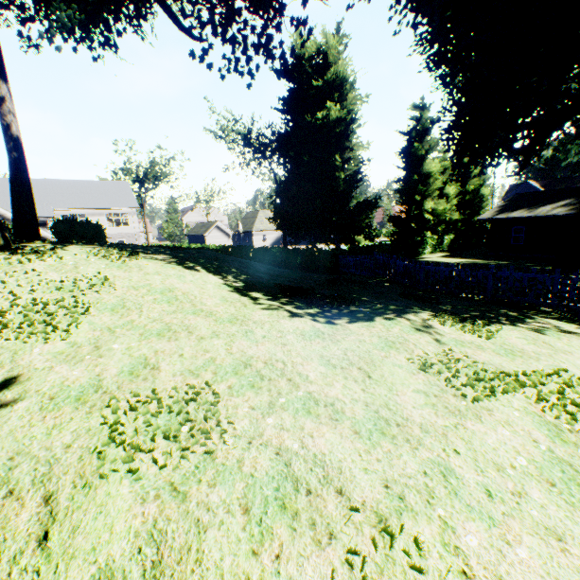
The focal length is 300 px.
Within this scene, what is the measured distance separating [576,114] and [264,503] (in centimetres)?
2808

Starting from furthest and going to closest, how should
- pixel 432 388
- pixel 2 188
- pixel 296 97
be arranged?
pixel 2 188 > pixel 296 97 > pixel 432 388

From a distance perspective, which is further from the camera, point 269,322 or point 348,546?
point 269,322

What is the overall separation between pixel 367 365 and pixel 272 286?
5.70 metres

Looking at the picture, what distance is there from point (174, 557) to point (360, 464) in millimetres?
1786

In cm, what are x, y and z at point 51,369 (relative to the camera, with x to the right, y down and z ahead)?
(-349, 117, 444)

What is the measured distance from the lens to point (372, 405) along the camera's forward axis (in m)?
4.05

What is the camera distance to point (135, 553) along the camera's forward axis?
2218 millimetres

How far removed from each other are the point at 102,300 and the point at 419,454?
672 cm

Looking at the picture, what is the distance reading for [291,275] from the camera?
42.7ft

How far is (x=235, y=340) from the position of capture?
18.6 feet

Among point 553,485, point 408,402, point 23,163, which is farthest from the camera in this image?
point 23,163

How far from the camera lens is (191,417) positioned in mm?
3585

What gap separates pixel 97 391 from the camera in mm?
4000

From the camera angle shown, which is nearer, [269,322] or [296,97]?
[269,322]

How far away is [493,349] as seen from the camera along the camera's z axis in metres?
6.03

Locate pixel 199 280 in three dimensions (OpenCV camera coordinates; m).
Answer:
(-2.76, -0.28, 9.24)

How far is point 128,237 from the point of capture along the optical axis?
4428cm

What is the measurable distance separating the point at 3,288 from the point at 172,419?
5754mm

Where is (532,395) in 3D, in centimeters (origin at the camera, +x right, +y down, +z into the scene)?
(359, 157, 446)

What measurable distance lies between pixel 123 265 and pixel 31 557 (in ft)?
25.0

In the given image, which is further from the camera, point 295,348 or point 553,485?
point 295,348

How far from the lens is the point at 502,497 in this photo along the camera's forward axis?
2832 millimetres
